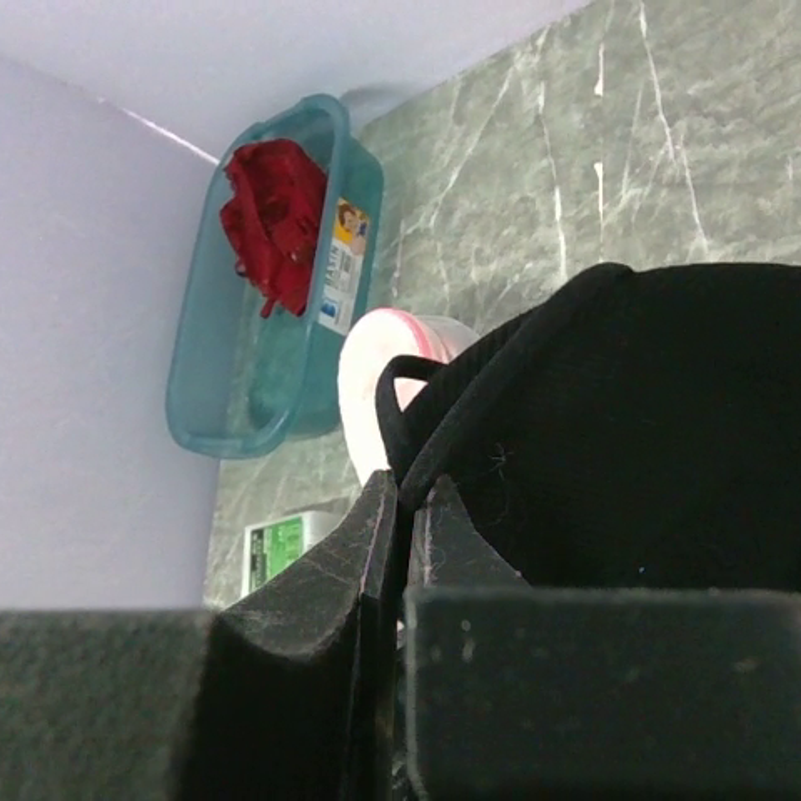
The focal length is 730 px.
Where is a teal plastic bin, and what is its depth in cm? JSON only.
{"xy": [252, 391], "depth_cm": 83.3}
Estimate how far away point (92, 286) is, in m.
0.787
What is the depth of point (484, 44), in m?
0.679
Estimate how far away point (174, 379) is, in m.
0.789
